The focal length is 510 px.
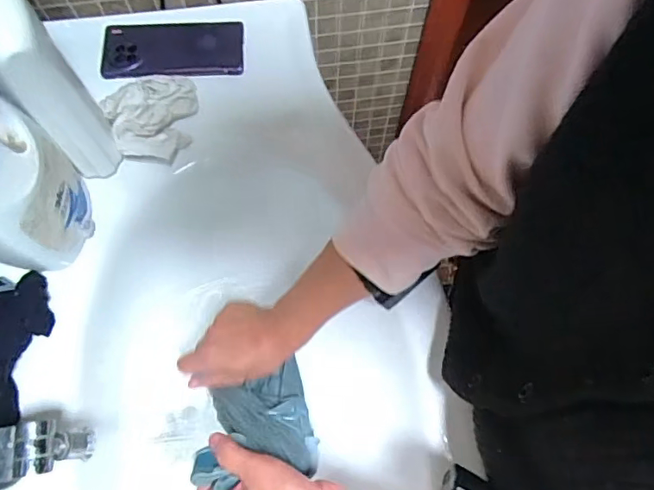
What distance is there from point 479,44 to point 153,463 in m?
0.561

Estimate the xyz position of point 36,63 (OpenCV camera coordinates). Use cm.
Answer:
(-22.8, -14.2, 39.7)

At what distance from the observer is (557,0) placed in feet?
0.717

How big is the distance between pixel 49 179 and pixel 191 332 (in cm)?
26.3

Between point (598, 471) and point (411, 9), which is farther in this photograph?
point (411, 9)

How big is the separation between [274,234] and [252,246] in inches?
1.28

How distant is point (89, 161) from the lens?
1.738 ft

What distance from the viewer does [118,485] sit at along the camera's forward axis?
0.571 m

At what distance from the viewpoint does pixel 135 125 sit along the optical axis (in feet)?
1.793

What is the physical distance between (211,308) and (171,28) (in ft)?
1.152

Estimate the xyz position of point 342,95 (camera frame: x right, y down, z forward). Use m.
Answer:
(0.032, -0.317, 1.073)

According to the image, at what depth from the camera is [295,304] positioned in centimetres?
46.3

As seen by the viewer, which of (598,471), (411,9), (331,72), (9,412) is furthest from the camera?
(331,72)

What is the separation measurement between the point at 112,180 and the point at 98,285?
0.128 m

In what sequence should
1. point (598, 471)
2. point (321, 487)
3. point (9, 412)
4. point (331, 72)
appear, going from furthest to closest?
1. point (331, 72)
2. point (9, 412)
3. point (321, 487)
4. point (598, 471)

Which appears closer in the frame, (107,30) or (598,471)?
(598,471)

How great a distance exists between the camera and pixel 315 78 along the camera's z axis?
60.1cm

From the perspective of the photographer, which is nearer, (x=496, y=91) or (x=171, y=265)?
(x=496, y=91)

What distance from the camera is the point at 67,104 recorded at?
0.455 meters

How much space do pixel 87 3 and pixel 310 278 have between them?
61.0 cm

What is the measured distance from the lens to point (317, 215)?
1.960 ft

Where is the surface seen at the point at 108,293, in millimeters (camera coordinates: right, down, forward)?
(-262, 58, 606)

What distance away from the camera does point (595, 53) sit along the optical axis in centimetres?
22.0
